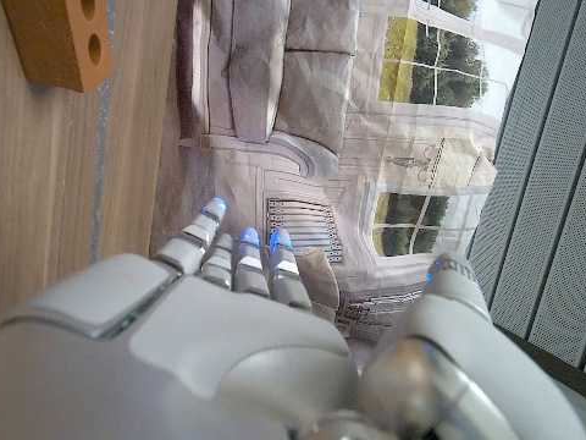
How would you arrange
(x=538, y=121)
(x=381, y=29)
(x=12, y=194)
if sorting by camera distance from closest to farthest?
1. (x=12, y=194)
2. (x=381, y=29)
3. (x=538, y=121)

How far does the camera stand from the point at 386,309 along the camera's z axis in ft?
2.27

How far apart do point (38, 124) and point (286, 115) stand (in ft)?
1.58

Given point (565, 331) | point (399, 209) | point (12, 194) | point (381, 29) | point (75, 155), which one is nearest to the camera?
point (12, 194)

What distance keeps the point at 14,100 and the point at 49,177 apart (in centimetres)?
6.6

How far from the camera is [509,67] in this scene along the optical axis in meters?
0.69

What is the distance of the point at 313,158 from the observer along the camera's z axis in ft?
2.13

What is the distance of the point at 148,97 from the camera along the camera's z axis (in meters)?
0.44

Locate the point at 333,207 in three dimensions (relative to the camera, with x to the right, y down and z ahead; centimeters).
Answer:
(10.0, -2.8, 67.3)

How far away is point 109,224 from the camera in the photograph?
1.189ft

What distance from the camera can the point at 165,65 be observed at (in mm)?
503

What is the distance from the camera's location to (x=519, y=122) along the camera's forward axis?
139.0cm

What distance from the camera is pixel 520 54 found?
27.73 inches

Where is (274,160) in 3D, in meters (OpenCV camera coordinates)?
(-0.042, -0.118, 0.593)

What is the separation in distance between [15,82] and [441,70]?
0.70 metres

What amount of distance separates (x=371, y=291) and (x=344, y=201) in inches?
8.48

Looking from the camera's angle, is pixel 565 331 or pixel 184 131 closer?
pixel 184 131

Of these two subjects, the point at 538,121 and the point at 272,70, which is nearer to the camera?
the point at 272,70

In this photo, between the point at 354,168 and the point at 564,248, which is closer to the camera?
the point at 354,168

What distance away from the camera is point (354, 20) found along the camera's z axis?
575 millimetres

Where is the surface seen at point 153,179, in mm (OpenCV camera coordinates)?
(-277, -74, 531)

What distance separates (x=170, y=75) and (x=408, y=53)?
1.612ft

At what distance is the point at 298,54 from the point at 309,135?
15.3cm
